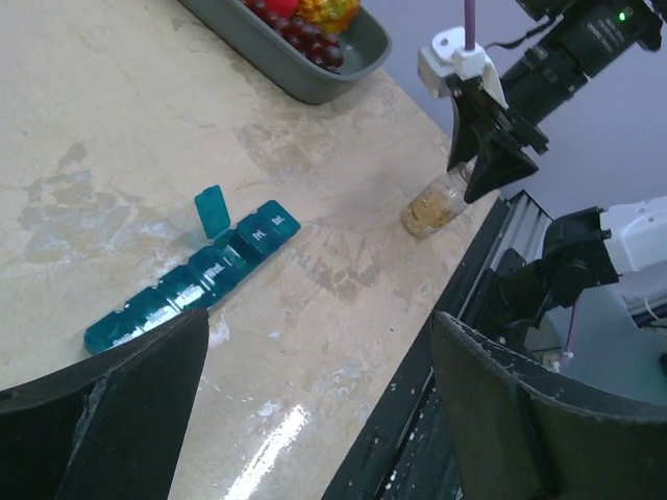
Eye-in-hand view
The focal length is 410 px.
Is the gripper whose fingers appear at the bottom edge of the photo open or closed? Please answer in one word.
Open

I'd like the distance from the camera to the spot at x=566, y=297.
~0.454 meters.

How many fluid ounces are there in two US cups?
16 fluid ounces

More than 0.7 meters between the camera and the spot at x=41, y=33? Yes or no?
No.

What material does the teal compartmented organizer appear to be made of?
Translucent plastic

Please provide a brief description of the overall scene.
A teal pill organizer with one raised lid lies on a pale, mottled tabletop, near a grey container holding what look like fruits. On the right, a black and white robotic arm holds a small clear bottle with yellowish contents at the edge of the table. Two dark gripper fingers are visible along the bottom of the view.

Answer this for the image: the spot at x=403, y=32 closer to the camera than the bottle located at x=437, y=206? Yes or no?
No.

